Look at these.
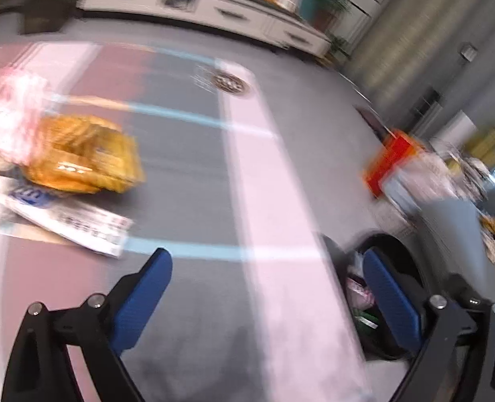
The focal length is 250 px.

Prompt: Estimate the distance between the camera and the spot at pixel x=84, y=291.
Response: 7 in

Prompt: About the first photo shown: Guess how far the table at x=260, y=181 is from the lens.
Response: 14 in

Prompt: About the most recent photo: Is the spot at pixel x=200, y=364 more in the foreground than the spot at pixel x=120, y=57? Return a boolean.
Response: True

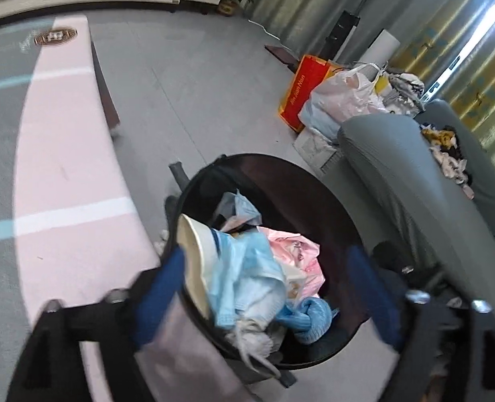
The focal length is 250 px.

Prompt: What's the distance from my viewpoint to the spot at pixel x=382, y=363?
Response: 26 in

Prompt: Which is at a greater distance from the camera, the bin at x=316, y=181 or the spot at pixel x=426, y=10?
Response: The spot at pixel x=426, y=10

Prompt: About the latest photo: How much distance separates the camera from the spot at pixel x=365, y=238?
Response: 28 in

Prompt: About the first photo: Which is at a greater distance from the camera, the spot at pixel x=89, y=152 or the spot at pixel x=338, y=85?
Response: The spot at pixel x=338, y=85

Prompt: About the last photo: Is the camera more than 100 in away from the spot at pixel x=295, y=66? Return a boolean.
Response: False

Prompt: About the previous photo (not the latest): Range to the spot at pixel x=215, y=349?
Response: 8 in

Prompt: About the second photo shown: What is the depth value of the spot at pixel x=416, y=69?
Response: 49 in

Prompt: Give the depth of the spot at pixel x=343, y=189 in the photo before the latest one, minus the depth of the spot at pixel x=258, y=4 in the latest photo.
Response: -34 in

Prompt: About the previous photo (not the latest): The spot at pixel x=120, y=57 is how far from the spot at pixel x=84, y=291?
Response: 16 in

